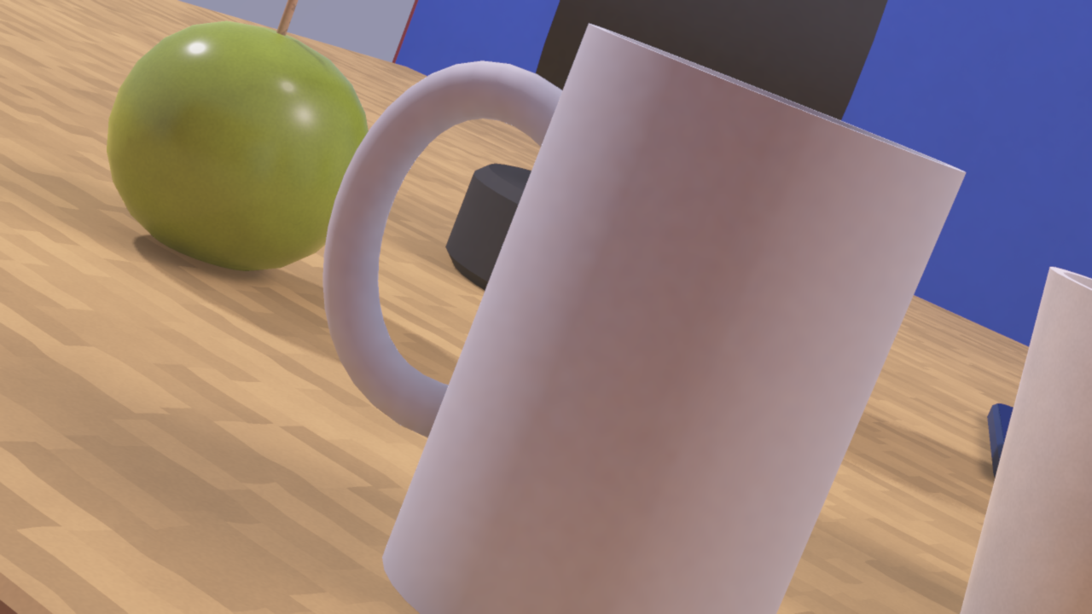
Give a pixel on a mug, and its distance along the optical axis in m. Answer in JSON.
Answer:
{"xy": [637, 334], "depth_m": 0.270}

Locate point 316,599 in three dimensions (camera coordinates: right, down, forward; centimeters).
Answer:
(-3.5, 4.5, 27.7)

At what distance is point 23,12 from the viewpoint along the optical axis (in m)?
0.834

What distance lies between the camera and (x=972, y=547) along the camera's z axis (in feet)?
1.618

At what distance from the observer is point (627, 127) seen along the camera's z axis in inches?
10.70

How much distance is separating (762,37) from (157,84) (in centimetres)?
20.6

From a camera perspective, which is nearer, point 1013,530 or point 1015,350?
point 1013,530

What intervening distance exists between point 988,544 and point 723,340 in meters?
0.145

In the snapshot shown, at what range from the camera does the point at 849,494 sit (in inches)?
19.68

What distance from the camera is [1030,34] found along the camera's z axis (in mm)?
1144

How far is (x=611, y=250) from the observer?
27.2 cm

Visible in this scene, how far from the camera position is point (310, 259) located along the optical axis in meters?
0.530

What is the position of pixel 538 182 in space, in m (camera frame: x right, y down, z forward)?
(-0.001, -0.020, 0.288)

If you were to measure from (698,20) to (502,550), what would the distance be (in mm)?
321

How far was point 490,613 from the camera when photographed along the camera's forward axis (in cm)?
27.9

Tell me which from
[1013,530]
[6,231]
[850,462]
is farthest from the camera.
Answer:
[850,462]

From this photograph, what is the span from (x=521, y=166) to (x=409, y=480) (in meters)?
0.671
